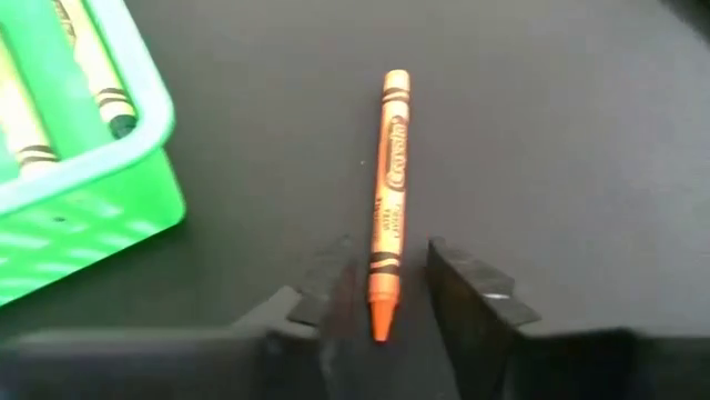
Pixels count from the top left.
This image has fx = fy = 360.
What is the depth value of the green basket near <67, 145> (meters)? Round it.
0.11 m or so.

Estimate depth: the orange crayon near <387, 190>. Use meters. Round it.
The orange crayon near <387, 190> sits about 0.11 m away.

